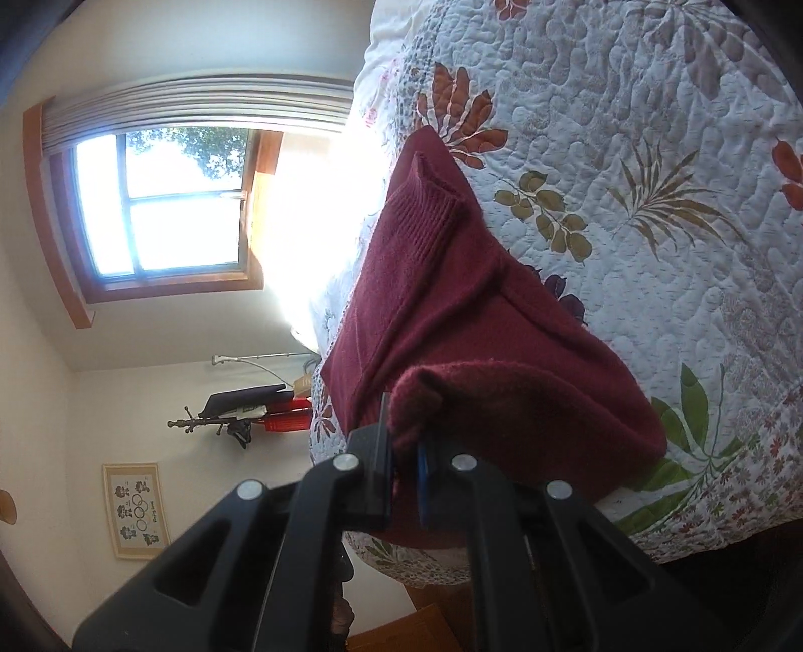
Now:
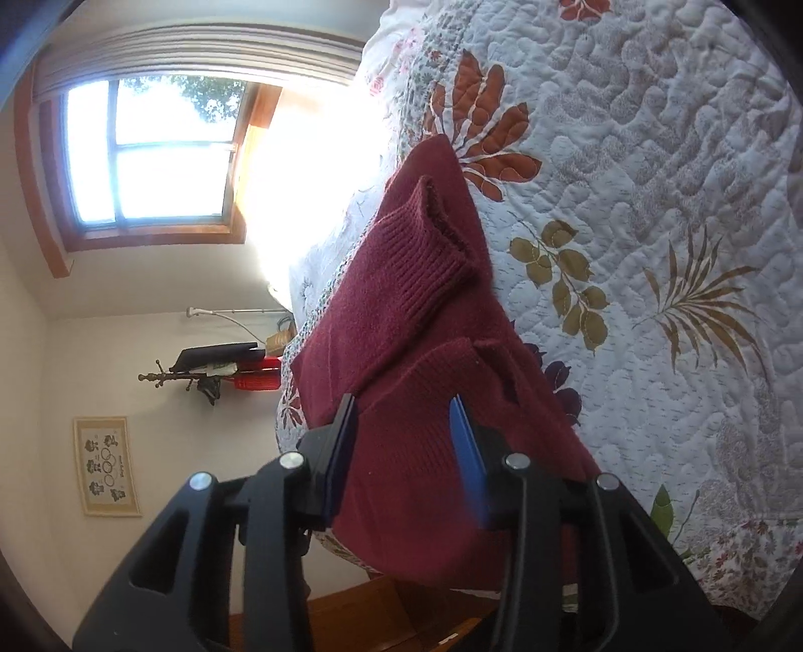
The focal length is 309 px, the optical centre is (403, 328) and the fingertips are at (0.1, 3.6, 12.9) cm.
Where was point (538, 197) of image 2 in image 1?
[511, 158]
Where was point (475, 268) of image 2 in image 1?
[465, 203]
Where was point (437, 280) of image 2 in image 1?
[438, 221]
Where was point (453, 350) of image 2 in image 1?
[461, 278]
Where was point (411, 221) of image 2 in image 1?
[412, 187]
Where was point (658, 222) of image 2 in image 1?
[608, 149]
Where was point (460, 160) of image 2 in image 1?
[446, 145]
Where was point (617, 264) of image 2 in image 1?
[585, 191]
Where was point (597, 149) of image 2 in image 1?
[546, 109]
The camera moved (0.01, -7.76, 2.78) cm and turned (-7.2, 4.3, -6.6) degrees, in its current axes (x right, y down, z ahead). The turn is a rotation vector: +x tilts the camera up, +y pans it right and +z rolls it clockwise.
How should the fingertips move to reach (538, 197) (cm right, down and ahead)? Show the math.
Same point in image 1: (511, 158)
Lens distortion: too large to triangulate
Estimated depth ≈ 20.0 cm
Right of the camera ≈ 10.1 cm
Down from the camera ≈ -9.9 cm
Offset = (right, down, depth) - fingertips = (10.1, -9.9, 20.0) - (0.1, 3.6, 12.9) = (10.0, -13.5, 7.1) cm
If I closed now, would that point be between the fingertips? no
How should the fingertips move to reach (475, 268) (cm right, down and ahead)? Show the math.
Same point in image 1: (465, 203)
Lens distortion: too large to triangulate
Estimated depth ≈ 18.2 cm
Right of the camera ≈ 4.3 cm
Down from the camera ≈ -3.7 cm
Offset = (right, down, depth) - fingertips = (4.3, -3.7, 18.2) - (0.1, 3.6, 12.9) = (4.2, -7.3, 5.3) cm
If I closed now, would that point be between the fingertips? no
